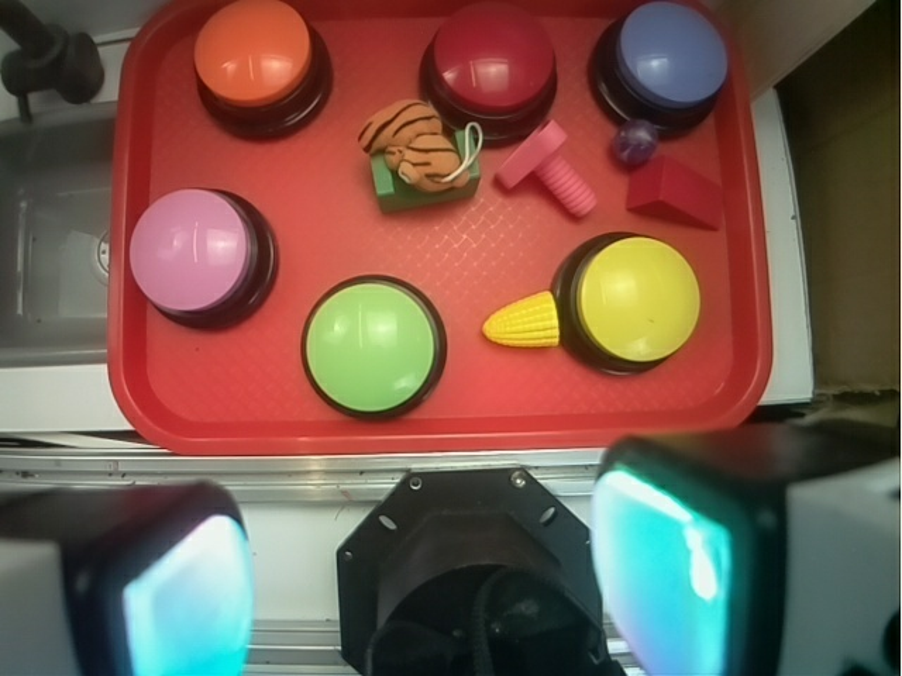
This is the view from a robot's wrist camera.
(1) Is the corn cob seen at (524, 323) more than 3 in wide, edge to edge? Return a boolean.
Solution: False
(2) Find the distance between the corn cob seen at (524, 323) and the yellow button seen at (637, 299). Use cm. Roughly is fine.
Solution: roughly 6 cm
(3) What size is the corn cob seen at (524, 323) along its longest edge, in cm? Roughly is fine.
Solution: 4 cm or so.
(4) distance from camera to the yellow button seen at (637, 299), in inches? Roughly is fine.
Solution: About 10 in from the camera.
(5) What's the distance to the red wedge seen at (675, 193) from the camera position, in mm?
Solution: About 281 mm.
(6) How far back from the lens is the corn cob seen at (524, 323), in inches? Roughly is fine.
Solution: 11 in.
